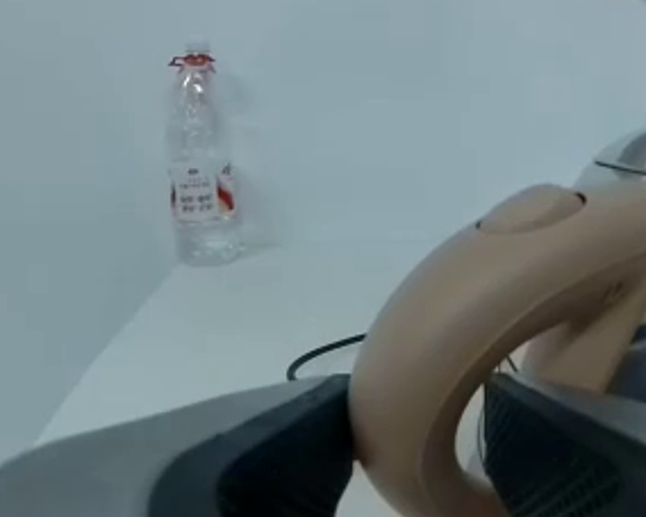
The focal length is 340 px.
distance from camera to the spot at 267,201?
22.2 in
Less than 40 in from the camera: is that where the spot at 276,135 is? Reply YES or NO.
YES
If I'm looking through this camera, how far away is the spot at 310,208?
22.4 in
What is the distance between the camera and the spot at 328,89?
19.8 in
